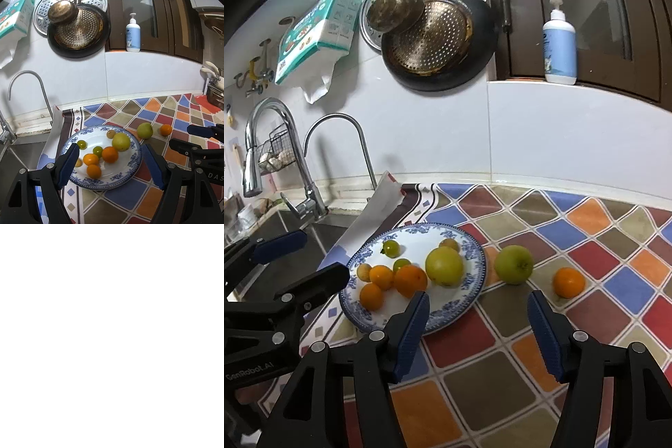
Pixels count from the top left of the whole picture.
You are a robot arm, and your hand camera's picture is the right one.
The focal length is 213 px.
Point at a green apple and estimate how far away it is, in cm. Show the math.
Position in the image: (513, 264)
Endpoints: (494, 262), (533, 266)
Size in the image = √((533 − 494)² + (266 − 262)²) = 39 px
Real size ≈ 4.9 cm
Depth = focal length × real size / size in the image = 213 × 4.9 / 39 = 26.8 cm
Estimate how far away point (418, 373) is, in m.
0.179
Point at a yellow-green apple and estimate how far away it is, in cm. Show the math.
Position in the image: (444, 263)
Endpoints: (444, 245), (444, 286)
Size in the image = 286 − 245 = 41 px
Real size ≈ 5.1 cm
Depth = focal length × real size / size in the image = 213 × 5.1 / 41 = 26.5 cm
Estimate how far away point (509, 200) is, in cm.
40.7
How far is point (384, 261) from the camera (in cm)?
31.3
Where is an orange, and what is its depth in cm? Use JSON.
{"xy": [567, 283], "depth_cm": 22.8}
